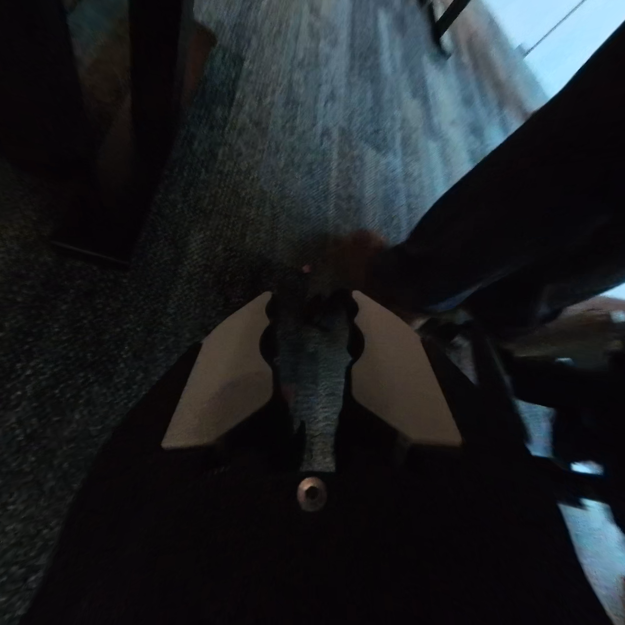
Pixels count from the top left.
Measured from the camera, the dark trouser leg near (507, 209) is 29 cm away.
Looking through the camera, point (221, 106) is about 52 cm away.
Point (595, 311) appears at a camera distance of 59 cm.
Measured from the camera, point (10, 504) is 25 cm away.
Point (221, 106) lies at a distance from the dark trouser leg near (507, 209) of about 54 cm.
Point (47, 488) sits 26 cm from the camera.
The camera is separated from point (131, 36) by 31 cm.
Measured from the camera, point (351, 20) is 96 cm away.
